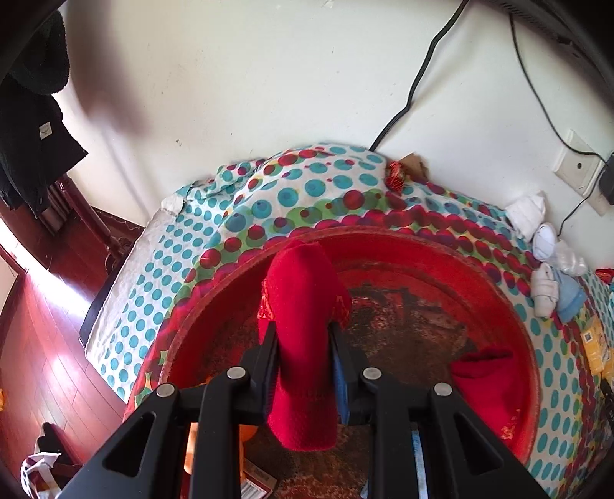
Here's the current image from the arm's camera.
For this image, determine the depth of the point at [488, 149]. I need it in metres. approximately 0.234 m
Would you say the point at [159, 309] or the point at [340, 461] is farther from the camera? the point at [159, 309]
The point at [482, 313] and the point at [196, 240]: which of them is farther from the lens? the point at [196, 240]
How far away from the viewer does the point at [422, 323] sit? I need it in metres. approximately 0.199 m
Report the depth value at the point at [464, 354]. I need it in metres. approximately 0.176 m
